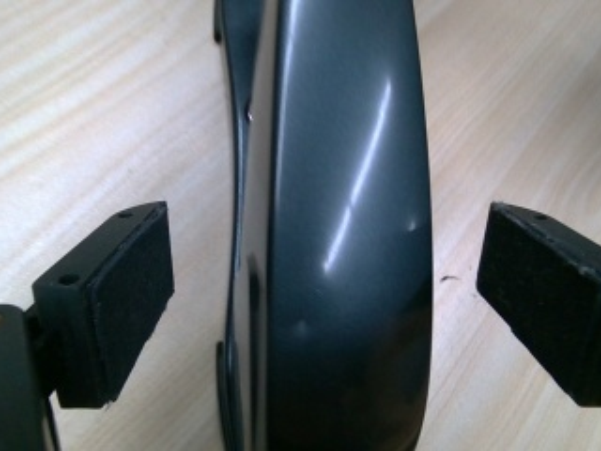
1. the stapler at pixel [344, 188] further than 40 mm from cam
yes
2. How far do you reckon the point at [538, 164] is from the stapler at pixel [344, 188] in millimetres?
161 mm
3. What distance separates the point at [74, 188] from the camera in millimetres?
149 mm
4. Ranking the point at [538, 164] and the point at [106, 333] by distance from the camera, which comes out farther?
the point at [538, 164]
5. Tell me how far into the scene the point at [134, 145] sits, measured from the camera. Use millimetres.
160 mm
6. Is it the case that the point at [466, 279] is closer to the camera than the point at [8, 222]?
no
